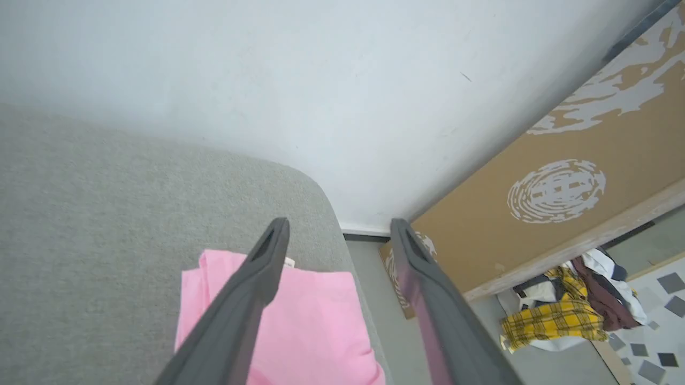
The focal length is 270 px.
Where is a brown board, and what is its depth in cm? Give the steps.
Location: (588, 155)
Edges: (547, 114), (625, 210)
Apparent size = √((625 - 547)² + (210 - 114)²) = 124 px
Real size ≈ 21.9 cm
Distance from the camera = focal length × real size / apparent size = 270 × 21.9 / 124 = 47.7 cm
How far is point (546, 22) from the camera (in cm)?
43.7
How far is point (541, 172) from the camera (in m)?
0.526
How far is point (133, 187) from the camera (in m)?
0.266
